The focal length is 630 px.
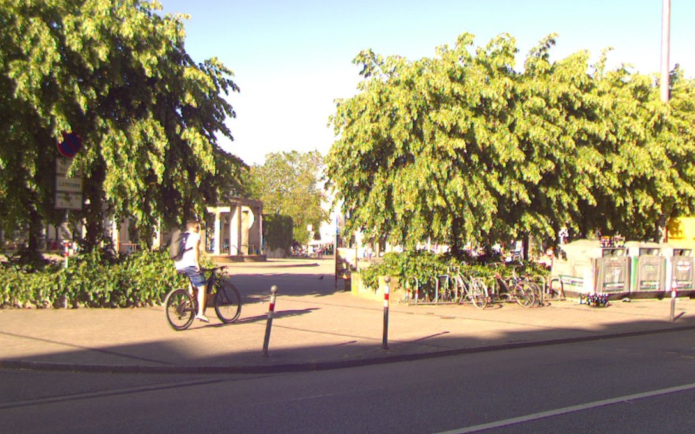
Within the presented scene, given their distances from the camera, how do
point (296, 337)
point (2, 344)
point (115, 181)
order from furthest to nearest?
point (115, 181) > point (296, 337) > point (2, 344)

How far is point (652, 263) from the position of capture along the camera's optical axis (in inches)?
735

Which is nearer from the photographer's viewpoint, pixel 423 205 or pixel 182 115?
pixel 182 115

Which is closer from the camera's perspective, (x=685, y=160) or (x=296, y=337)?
(x=296, y=337)

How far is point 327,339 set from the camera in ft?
33.0

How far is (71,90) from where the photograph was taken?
12507 mm

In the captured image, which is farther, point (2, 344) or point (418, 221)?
point (418, 221)

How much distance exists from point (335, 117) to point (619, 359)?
10.8 meters

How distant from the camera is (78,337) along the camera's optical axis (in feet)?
29.9

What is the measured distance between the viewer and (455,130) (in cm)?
1611

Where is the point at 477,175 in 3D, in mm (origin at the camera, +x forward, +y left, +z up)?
(16406, -3286, 996)

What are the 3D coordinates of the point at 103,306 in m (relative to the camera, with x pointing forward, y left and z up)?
(12.68, 5.07, -1.78)

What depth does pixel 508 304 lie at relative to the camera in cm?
1527

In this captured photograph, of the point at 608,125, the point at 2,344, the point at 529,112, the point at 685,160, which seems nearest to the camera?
the point at 2,344

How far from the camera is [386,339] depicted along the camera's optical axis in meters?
9.96

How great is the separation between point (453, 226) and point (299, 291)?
5.54 meters

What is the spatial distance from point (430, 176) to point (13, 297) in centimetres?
978

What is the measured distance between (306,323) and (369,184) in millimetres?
5828

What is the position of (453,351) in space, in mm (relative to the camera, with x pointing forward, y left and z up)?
(9649, -1601, -1966)

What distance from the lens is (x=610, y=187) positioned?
18925 mm

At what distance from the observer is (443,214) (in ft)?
52.9

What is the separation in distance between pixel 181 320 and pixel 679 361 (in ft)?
25.5

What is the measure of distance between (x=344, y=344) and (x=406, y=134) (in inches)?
321
